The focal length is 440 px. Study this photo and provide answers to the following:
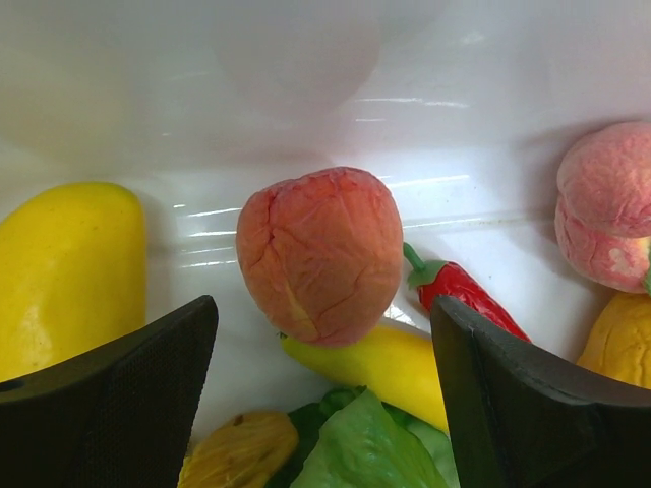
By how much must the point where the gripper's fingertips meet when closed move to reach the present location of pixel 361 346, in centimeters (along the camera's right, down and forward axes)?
(1.5, 2.1, 2.9)

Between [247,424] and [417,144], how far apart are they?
0.140 m

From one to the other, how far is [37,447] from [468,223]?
0.191 metres

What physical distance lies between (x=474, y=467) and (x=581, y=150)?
5.51 inches

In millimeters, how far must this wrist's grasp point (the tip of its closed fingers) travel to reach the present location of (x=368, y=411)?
45

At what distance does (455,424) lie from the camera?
4.65 inches

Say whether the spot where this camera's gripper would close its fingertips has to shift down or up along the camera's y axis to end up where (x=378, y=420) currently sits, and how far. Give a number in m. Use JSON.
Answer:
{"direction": "down", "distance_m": 0.045}

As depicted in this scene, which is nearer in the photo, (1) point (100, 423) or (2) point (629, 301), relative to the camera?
(1) point (100, 423)

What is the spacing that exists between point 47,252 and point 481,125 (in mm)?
173

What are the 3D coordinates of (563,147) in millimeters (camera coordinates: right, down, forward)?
(110, -44, 198)

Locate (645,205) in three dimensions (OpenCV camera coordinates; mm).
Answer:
(115, -14, 153)

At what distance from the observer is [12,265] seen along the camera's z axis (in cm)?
14.3

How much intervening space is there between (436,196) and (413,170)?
1.8 cm

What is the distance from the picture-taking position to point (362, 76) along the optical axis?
168mm

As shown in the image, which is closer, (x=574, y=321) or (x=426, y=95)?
(x=426, y=95)

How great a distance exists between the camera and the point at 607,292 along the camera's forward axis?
224mm

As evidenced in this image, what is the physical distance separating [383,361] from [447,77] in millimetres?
115

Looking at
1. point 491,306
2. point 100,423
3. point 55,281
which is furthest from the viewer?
point 491,306

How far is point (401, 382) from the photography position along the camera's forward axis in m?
0.176

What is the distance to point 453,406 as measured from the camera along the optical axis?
0.392ft

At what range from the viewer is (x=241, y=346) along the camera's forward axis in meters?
0.201

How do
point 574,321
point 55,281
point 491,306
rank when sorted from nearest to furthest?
point 55,281 → point 491,306 → point 574,321

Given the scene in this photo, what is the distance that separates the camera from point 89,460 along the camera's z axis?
7.5 cm

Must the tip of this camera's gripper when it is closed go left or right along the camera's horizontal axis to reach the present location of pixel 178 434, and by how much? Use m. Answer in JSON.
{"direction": "left", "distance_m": 0.037}

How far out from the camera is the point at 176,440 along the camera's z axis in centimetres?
11.4

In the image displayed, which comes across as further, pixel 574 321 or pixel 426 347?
pixel 574 321

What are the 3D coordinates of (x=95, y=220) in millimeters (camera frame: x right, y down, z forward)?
(-79, -8, 154)
